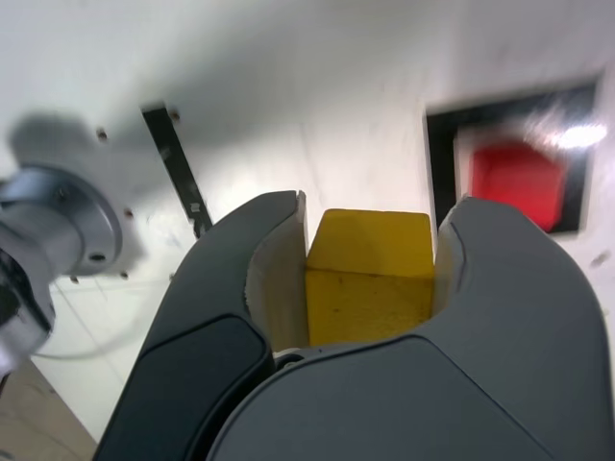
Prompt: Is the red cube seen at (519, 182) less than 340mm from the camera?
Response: Yes.

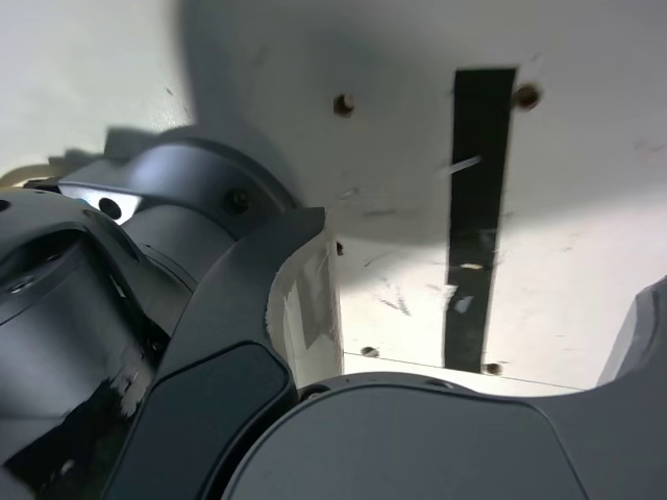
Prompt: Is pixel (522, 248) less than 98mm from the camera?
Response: No.

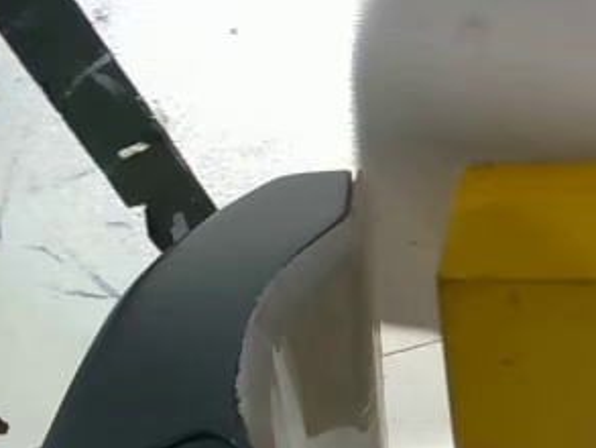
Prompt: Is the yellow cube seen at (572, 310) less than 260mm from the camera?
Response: Yes.

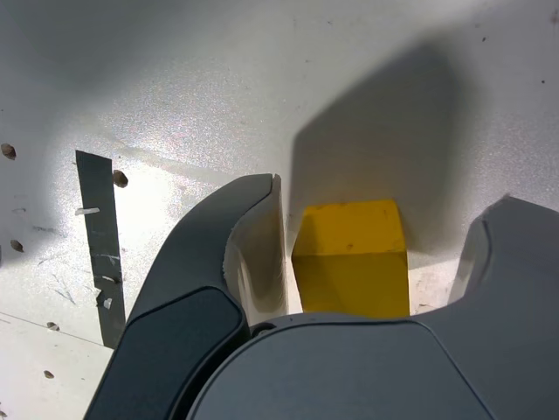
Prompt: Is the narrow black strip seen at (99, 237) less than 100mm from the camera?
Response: No.

